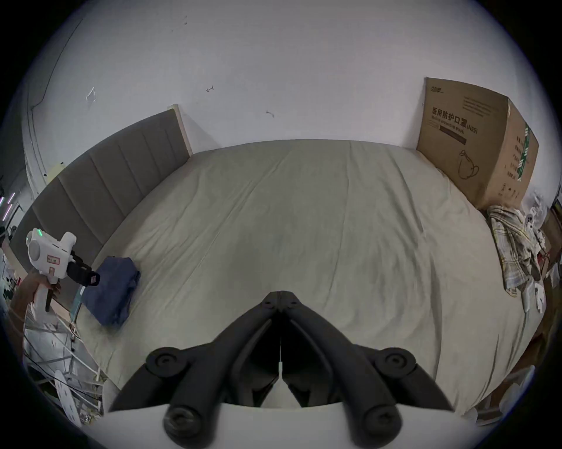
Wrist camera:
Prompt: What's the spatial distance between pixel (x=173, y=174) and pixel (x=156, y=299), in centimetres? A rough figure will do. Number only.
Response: 73

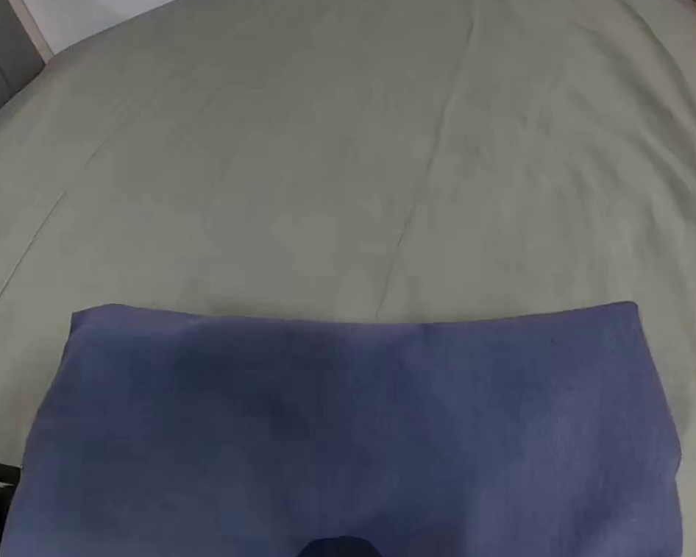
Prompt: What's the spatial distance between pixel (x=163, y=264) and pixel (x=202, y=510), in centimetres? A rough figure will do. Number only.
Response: 13

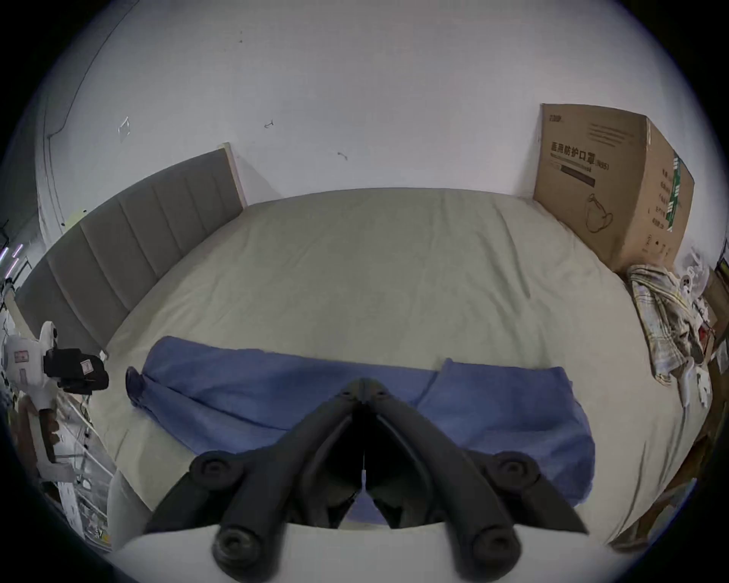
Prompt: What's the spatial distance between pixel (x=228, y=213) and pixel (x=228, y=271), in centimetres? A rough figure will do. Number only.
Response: 61

